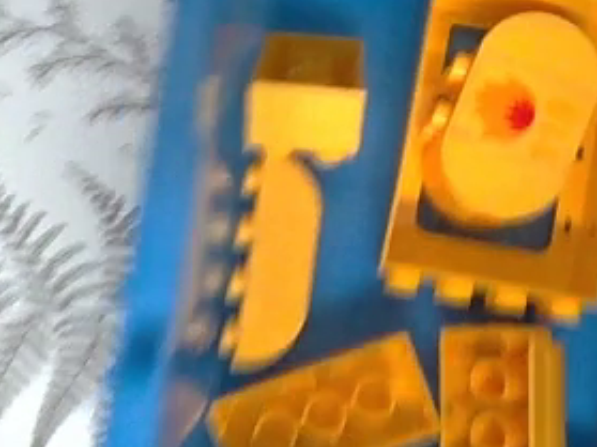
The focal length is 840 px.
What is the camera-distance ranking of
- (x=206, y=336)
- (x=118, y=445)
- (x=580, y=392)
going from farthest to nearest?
1. (x=580, y=392)
2. (x=206, y=336)
3. (x=118, y=445)

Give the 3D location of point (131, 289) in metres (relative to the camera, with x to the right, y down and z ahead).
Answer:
(-0.034, 0.014, 0.168)

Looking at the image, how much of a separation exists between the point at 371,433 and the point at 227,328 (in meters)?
0.054

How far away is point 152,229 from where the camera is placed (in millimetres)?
170

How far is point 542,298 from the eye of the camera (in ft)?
0.806

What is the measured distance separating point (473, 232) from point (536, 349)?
0.047 meters

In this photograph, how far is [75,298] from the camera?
0.279 meters

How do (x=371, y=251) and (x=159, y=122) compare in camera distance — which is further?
(x=371, y=251)

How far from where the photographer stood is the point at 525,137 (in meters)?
0.246

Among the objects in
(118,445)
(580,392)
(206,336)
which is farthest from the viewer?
(580,392)

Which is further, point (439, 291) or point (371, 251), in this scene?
point (371, 251)

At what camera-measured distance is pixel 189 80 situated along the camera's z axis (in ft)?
0.567

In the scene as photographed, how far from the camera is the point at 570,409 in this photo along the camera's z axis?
27.3 centimetres

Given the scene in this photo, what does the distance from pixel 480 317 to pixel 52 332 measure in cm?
14.2

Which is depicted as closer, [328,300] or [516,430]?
[516,430]

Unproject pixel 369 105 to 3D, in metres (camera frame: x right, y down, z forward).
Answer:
(0.023, -0.039, 0.282)

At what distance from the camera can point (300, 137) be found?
0.243m

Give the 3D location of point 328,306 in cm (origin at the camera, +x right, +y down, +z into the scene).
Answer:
(1.0, 2.8, 27.4)

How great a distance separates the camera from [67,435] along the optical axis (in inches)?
10.80

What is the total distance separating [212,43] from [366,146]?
110 mm

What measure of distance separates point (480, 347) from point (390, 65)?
98mm

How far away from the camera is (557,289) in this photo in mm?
245
